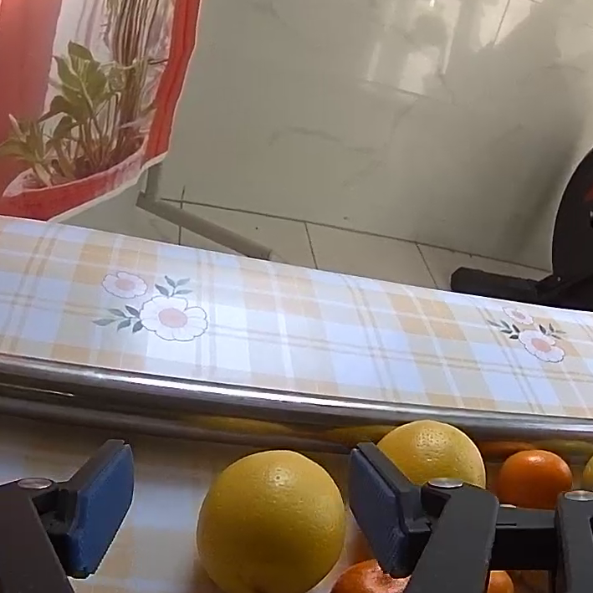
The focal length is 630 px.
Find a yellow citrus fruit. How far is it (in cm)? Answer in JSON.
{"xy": [274, 513], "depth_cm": 20.5}
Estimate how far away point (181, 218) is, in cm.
130.1
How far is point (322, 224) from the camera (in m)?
1.494
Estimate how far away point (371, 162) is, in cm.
140.3
